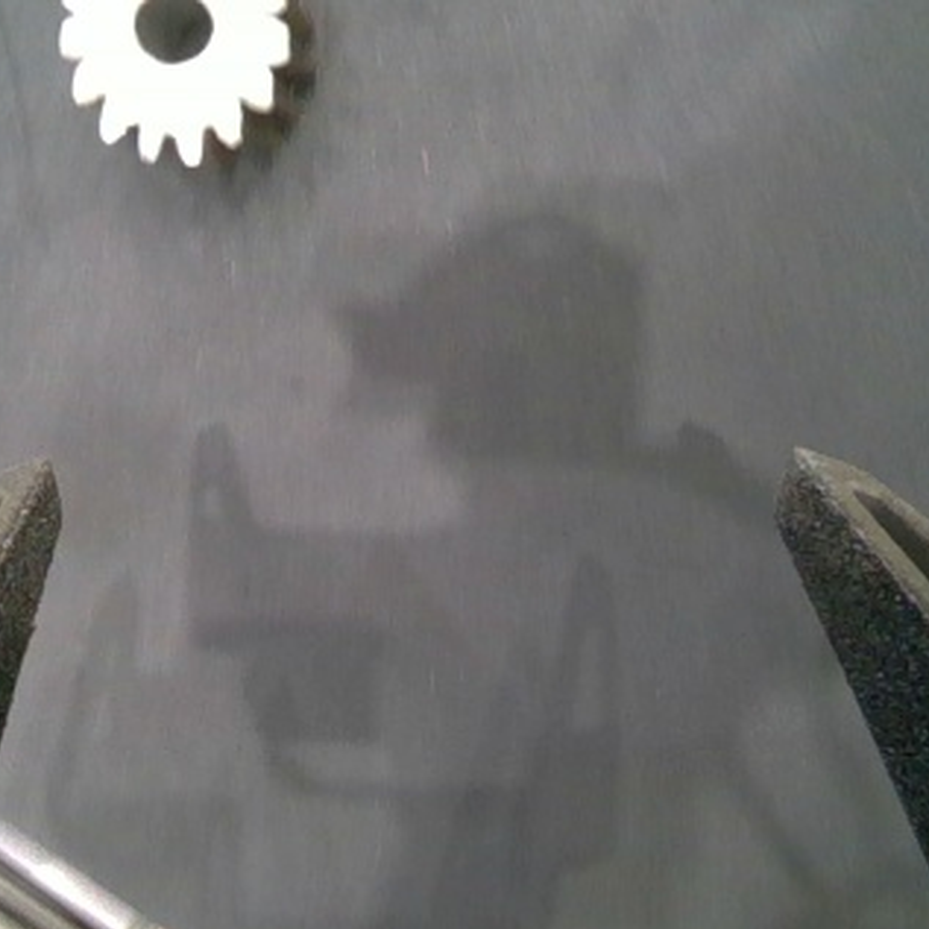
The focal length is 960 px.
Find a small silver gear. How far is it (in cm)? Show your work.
Location: (183, 60)
Opposite edges: (74, 83), (276, 83)
Size in the image = 276 − 74 = 202 px
Real size ≈ 3.7 cm
Distance = focal length × real size / size in the image = 960 × 3.7 / 202 = 17.6 cm
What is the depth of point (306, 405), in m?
0.204
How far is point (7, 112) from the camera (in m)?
0.201
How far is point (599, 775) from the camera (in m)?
0.212
